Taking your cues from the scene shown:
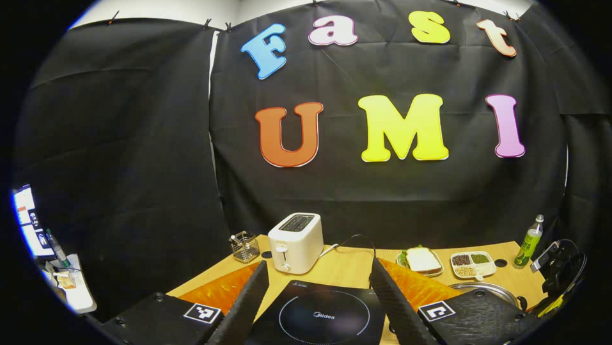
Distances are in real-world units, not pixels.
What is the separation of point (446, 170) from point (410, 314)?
0.748m

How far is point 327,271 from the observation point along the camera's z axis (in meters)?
0.573

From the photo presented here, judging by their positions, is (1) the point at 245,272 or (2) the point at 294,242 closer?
(1) the point at 245,272

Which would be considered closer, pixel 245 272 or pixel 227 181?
pixel 245 272

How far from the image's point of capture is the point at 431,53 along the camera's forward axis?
1.860 ft

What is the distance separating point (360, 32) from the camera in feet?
2.127

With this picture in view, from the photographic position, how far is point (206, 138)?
0.872 meters

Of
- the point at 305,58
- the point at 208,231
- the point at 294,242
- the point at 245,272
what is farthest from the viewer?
the point at 208,231

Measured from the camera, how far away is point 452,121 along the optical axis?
60.0cm

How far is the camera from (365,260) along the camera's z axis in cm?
60.8

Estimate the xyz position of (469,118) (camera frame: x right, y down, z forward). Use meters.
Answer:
(0.613, -0.238, 0.567)

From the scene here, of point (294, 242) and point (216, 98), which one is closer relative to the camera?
point (294, 242)

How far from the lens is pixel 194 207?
829mm

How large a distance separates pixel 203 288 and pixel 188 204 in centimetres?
86.1

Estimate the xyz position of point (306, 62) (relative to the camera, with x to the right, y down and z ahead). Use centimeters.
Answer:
(-1.0, -53.1, 75.4)

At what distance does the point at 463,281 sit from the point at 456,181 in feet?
1.402

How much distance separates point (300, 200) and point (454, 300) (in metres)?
0.796

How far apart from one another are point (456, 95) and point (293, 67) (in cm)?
68.5

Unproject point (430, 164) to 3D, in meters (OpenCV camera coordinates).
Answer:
(0.457, -0.034, 0.656)

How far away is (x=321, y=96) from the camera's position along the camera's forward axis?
76.3 centimetres

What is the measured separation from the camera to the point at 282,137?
33.15 inches

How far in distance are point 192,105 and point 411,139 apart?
37.48 inches

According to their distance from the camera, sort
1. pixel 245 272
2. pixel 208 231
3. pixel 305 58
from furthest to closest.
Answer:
pixel 208 231
pixel 305 58
pixel 245 272
